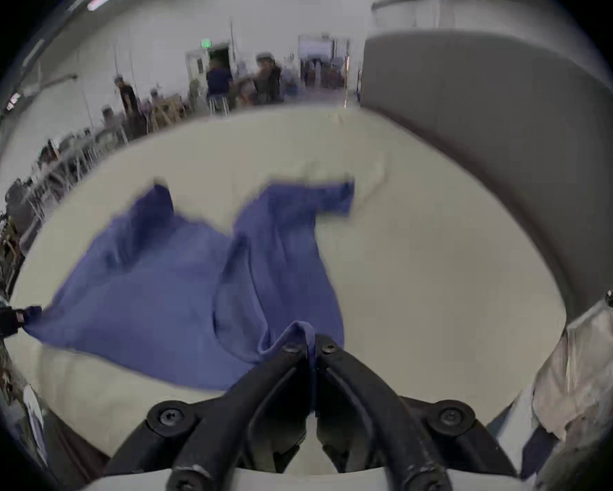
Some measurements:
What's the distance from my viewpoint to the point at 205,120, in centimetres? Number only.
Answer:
70.2
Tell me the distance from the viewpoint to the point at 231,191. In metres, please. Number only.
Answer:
0.306
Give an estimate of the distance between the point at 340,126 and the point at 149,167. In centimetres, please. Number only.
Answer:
59.5
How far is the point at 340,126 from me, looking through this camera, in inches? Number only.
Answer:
21.7
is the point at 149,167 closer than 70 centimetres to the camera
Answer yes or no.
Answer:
Yes.
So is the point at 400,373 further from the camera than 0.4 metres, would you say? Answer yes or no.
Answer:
No.
